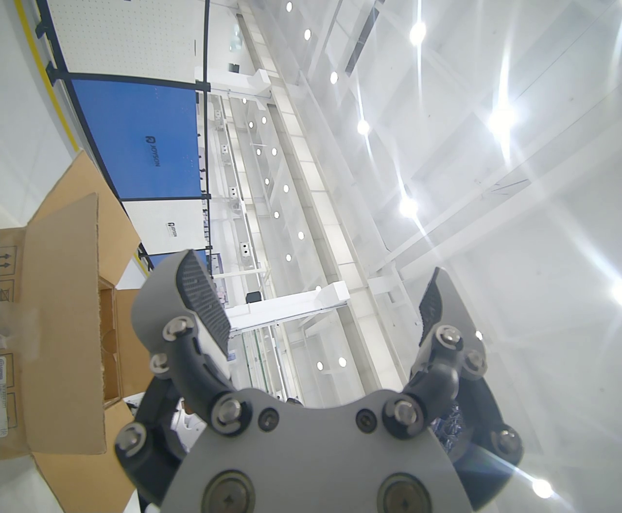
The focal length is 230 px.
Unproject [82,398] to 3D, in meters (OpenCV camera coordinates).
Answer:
(-0.182, 0.110, 0.164)

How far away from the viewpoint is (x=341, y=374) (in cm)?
556.0

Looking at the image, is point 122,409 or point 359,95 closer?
point 122,409

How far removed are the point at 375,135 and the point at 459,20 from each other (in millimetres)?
2130

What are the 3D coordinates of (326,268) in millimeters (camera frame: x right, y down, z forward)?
(229, 315, 5885)

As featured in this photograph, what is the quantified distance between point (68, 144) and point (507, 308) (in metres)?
5.330

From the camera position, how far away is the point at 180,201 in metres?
2.911

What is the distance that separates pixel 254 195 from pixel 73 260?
26.773ft

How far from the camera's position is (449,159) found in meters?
3.624

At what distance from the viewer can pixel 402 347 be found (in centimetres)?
484.4

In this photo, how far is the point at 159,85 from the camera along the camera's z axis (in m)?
1.808

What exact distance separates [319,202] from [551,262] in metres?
4.402

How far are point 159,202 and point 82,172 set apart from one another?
121.35 inches

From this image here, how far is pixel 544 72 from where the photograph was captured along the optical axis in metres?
2.416

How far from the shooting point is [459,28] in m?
3.106

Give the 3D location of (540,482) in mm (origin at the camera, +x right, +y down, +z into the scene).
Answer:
(3265, 3341, 2849)

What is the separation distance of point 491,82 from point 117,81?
426.2cm

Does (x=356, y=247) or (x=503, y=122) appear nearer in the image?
(x=503, y=122)

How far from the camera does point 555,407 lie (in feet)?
9.119

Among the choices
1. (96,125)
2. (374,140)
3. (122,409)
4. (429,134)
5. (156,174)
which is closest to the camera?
(122,409)

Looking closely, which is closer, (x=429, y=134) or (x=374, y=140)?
(x=429, y=134)

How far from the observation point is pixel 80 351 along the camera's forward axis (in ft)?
0.577

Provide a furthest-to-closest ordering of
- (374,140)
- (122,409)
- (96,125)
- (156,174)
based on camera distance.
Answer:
(374,140)
(156,174)
(96,125)
(122,409)
